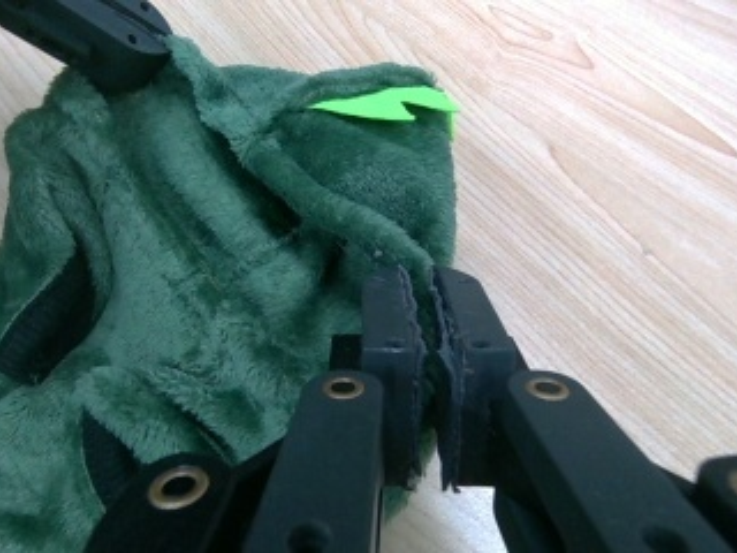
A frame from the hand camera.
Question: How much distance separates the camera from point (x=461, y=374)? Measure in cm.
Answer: 7.6

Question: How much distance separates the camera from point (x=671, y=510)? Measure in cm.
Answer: 4.9

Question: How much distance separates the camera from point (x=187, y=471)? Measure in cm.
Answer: 5.8

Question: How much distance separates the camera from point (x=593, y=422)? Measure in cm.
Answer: 6.3

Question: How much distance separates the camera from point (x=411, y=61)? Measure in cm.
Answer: 23.4

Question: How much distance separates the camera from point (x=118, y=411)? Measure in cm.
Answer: 12.2

